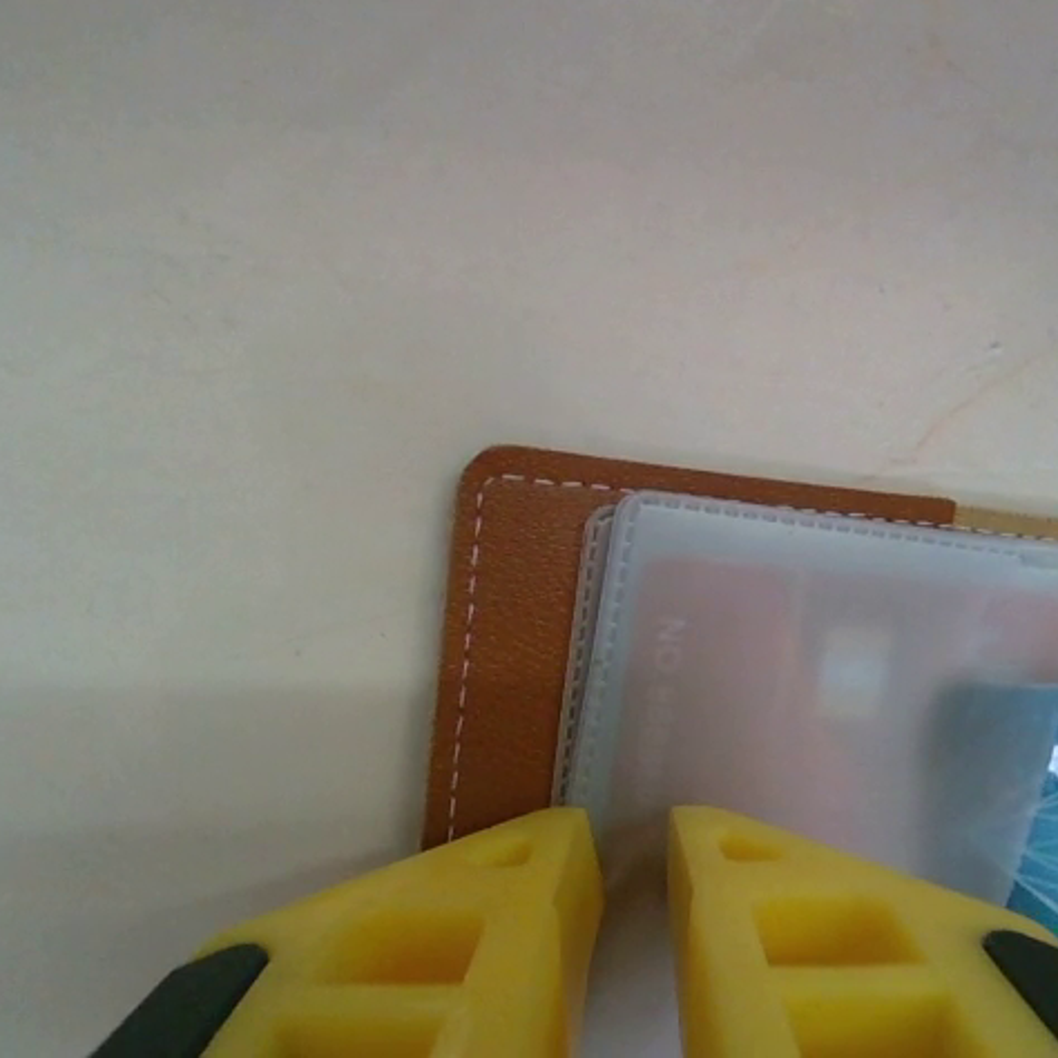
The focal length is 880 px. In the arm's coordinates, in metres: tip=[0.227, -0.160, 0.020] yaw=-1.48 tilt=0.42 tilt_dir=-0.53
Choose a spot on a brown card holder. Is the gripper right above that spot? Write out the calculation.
Brown card holder: pixel (507, 655)
Going straight down, the gripper lands at: (619, 842)
Offset right in the picture ≈ -0.011 m
Offset up in the picture ≈ 0.021 m
Picture right, in the arm's axes = (cos(yaw), sin(yaw)) = (cos(-1.48), sin(-1.48)) = (0.091, -0.996)
Picture up, in the arm's axes = (-sin(yaw), cos(yaw)) = (0.996, 0.091)
Move = offset right × picture right + offset up × picture up = -0.011 × (0.091, -0.996) + 0.021 × (0.996, 0.091) = (0.020, 0.013) m
Target = tip + move = (0.227, -0.160) + (0.020, 0.013) = (0.247, -0.147) m
Distance to move = √(0.020² + 0.013²) = 0.024 m
Lined up (within 0.02 m)? 0.024 ≥ 0.02, so no
